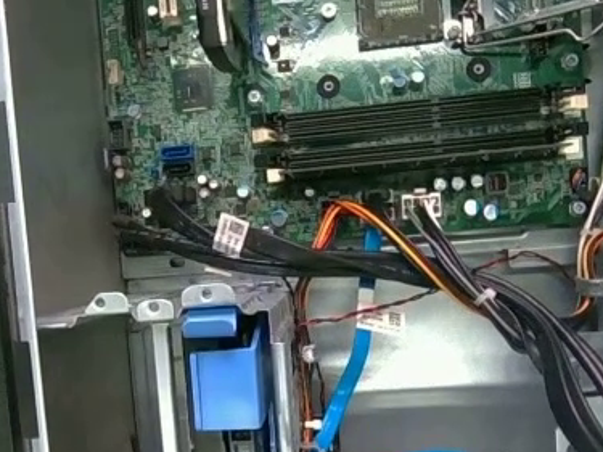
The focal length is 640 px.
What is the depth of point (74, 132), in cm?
29.6
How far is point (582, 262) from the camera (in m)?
0.307
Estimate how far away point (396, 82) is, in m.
0.324
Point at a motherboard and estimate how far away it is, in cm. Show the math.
Position in the image: (299, 58)
Opposite edges: (105, 67), (586, 67)
Span in pixels = 586 - 105 = 481 px
Actual span ≈ 24.7 cm
Depth = focal length · actual span / span in pixels = 640 · 24.7 / 481 = 32.9 cm
